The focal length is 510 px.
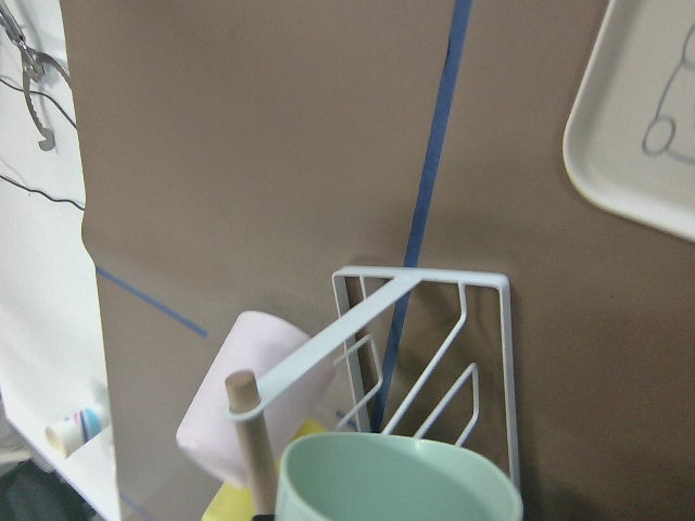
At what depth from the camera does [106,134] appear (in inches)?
20.06

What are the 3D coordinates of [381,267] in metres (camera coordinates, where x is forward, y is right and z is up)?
(0.372, 0.025, -0.003)

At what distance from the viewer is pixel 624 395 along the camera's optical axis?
0.998ft

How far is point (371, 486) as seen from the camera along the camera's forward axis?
18.2 centimetres

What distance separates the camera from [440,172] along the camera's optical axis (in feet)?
1.060

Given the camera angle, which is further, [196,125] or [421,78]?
[196,125]

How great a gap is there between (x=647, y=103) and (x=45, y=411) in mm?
1312

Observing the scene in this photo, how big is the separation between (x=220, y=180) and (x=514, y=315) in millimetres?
267

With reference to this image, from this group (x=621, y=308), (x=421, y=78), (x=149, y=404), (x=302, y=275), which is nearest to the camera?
(x=621, y=308)

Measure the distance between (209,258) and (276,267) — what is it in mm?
87

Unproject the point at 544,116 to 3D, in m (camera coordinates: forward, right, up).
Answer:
(0.279, 0.108, 0.081)

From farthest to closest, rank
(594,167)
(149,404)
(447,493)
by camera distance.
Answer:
(149,404)
(594,167)
(447,493)

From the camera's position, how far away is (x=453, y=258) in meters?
0.338

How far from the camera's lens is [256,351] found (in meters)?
0.298

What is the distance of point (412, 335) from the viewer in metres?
0.379

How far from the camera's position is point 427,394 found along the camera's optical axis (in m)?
0.389

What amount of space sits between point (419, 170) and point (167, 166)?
261 mm

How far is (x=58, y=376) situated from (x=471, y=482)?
1.090 meters

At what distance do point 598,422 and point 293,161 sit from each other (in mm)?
277

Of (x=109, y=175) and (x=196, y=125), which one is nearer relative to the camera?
(x=196, y=125)

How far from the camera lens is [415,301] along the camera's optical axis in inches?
14.44

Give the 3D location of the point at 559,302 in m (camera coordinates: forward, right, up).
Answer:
(0.308, 0.129, -0.024)

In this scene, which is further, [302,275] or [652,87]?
[302,275]
